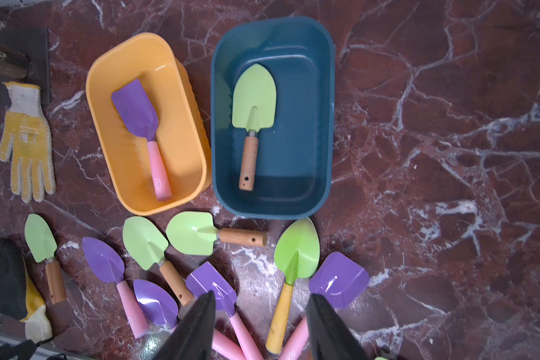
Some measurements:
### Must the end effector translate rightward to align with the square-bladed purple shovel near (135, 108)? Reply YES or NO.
NO

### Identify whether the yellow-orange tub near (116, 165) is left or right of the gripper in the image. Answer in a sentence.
Compared with the jaws, the yellow-orange tub near (116, 165) is off to the left.

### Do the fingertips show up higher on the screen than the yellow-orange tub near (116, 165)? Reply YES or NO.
NO.

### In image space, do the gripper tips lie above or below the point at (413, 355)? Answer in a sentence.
In the 2D image, the gripper tips are above the point at (413, 355).

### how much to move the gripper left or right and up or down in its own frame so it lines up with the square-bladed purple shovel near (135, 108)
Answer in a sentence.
In the gripper's frame, pointing the fingers straight at the square-bladed purple shovel near (135, 108) calls for a shift of 8.9 in to the left and 1.5 in up.

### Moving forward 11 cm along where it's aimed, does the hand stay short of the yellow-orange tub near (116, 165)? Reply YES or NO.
YES

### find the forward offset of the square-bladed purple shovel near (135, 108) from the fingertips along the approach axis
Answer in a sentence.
Depth-wise, along the approach, the square-bladed purple shovel near (135, 108) lies in front of the fingers by 12.7 in.

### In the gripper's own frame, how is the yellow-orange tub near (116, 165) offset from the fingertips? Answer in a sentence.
In the gripper's own frame, the offset from the fingertips to the yellow-orange tub near (116, 165) is 9.5 in to the left, 1.5 in down and 10.1 in forward.

